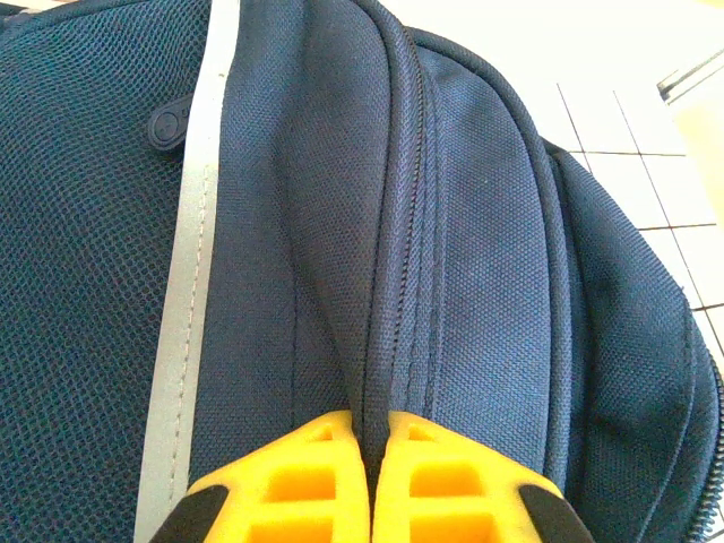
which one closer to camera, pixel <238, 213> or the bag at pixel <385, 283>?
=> The bag at pixel <385, 283>.
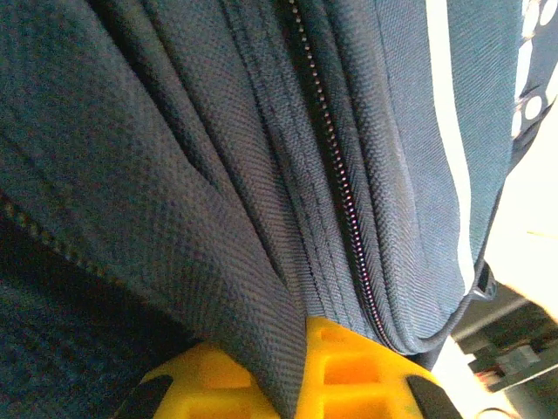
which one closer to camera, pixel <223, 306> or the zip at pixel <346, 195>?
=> Pixel <223, 306>.
